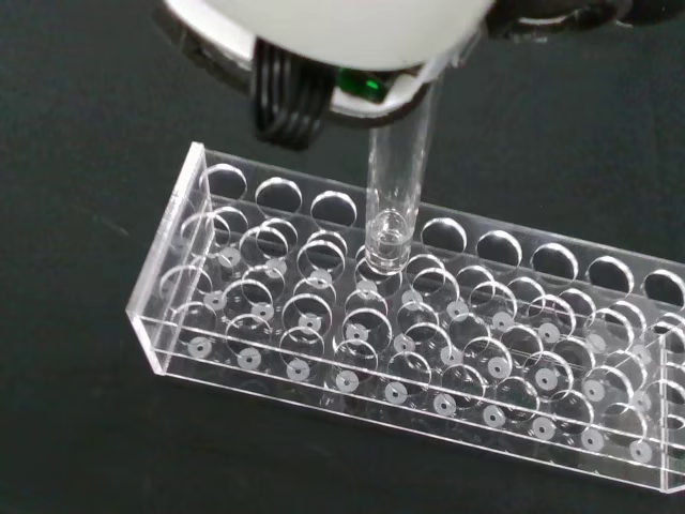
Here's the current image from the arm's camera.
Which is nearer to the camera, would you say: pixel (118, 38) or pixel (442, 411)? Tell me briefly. Looks like pixel (442, 411).
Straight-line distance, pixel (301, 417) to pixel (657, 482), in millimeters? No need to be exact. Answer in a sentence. I'd say 169 millimeters.
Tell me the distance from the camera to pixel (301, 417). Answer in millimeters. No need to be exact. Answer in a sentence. The camera is 307 millimeters from pixel (301, 417).
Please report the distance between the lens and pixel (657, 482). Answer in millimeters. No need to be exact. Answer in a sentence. The depth is 308 millimeters.
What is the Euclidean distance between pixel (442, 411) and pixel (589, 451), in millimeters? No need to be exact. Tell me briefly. About 71 millimeters.
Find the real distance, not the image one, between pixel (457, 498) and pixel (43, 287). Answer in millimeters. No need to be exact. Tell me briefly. Roughly 221 millimeters in a straight line.
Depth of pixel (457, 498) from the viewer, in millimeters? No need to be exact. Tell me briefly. 299 millimeters from the camera.
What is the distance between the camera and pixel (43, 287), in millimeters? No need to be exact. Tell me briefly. Looks like 321 millimeters.
